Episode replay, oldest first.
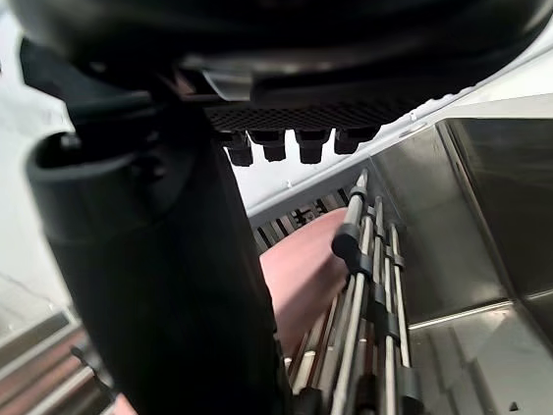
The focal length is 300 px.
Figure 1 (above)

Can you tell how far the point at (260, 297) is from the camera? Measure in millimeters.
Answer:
72
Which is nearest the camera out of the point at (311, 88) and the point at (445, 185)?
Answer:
point at (311, 88)
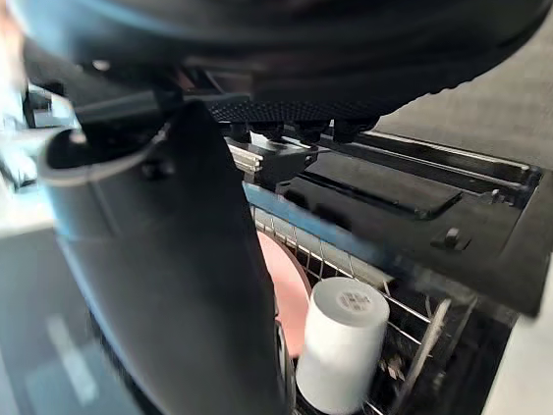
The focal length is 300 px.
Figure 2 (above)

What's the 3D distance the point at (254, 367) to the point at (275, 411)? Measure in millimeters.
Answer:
16
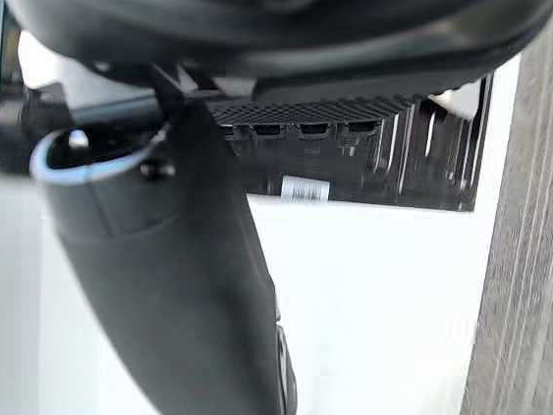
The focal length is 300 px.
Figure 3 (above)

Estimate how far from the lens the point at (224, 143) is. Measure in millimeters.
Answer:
66
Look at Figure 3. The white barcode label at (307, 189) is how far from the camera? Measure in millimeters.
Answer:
272
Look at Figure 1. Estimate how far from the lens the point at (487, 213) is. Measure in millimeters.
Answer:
268
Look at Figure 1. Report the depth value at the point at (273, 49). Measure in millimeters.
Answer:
54
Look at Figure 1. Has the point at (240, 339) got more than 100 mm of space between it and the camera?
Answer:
No.
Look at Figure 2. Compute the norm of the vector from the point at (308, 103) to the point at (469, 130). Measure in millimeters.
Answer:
676
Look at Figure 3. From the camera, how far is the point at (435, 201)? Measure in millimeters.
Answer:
420
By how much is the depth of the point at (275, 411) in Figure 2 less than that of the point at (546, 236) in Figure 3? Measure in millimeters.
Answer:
438
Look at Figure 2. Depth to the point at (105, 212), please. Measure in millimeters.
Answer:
48
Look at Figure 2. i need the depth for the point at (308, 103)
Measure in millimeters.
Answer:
63
